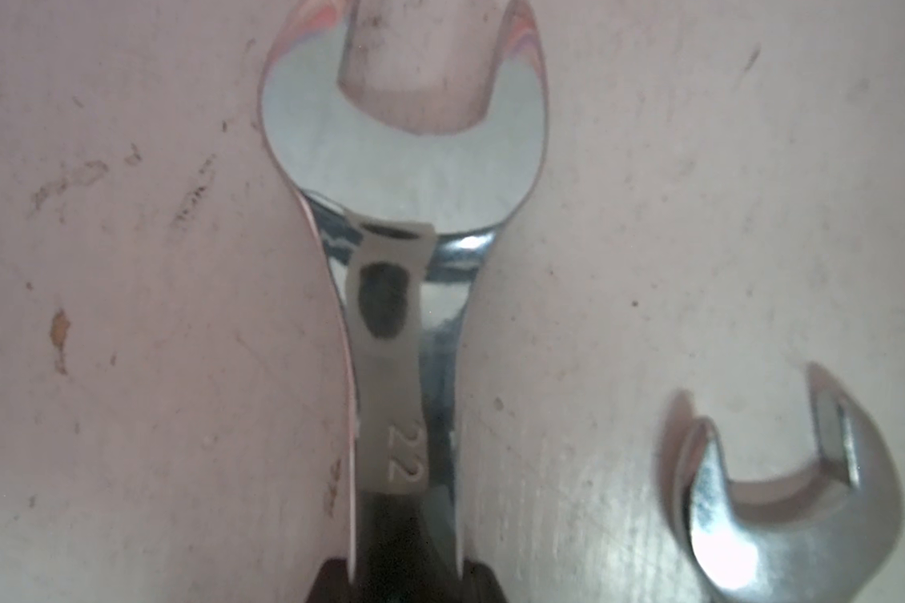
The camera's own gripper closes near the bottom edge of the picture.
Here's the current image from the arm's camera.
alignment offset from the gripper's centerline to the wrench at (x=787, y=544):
Right: 0.063 metres; up: 0.013 metres.
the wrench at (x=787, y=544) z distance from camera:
0.089 metres.
